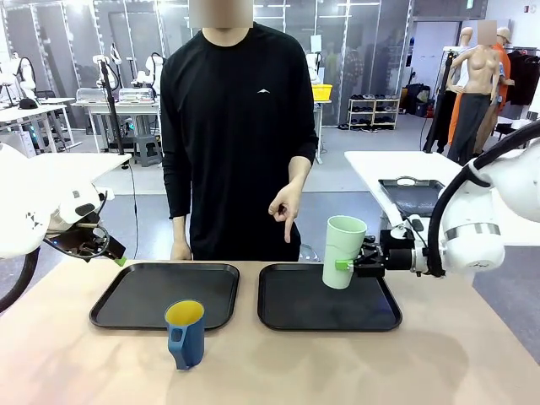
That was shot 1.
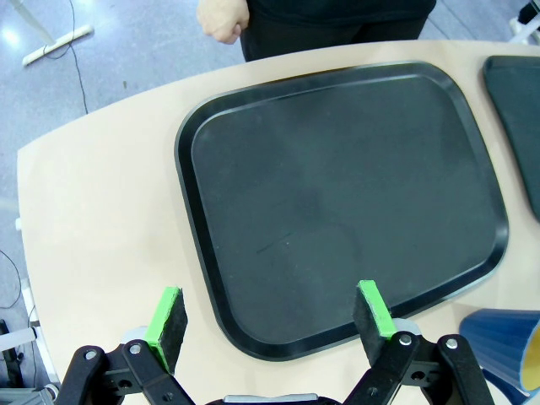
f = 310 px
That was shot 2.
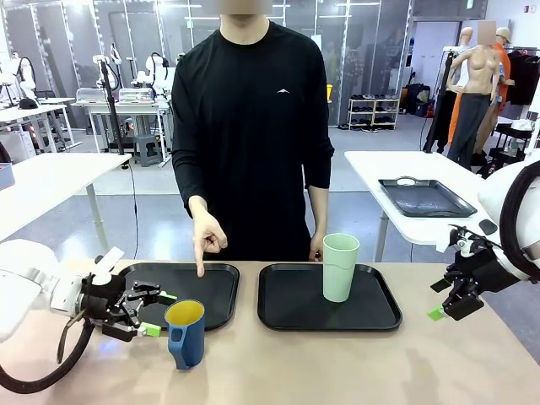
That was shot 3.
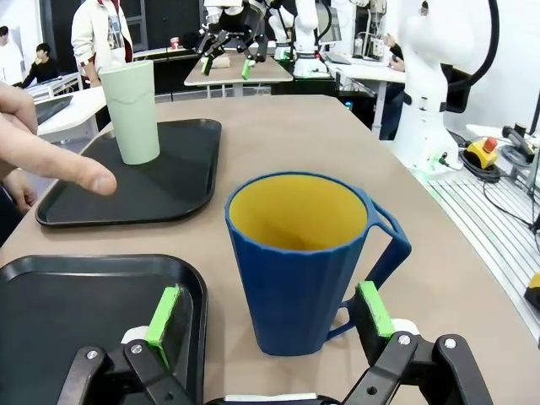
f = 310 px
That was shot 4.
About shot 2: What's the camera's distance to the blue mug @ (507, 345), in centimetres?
19.0
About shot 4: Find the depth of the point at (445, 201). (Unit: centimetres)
62.0
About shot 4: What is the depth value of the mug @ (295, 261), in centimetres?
13.1
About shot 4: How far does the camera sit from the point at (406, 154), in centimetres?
70.9
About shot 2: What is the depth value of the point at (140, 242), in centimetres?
28.1
